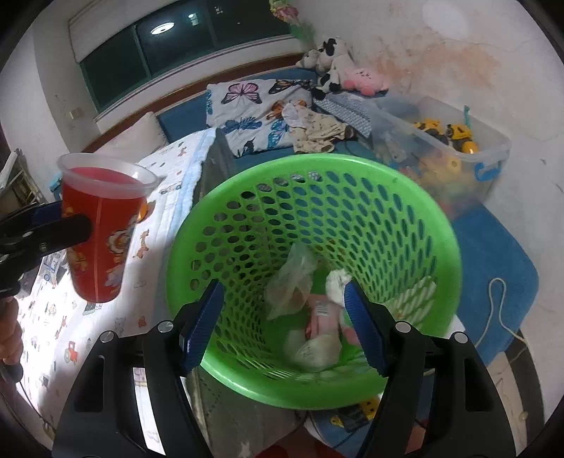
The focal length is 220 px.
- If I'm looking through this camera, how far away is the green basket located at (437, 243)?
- roughly 0.164 m
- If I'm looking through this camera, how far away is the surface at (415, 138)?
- roughly 0.450 m
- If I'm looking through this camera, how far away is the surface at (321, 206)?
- roughly 0.311 m
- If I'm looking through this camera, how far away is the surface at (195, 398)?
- roughly 0.112 m
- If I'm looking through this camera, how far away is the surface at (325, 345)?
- roughly 0.234 m
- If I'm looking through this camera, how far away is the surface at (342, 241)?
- roughly 0.340 m
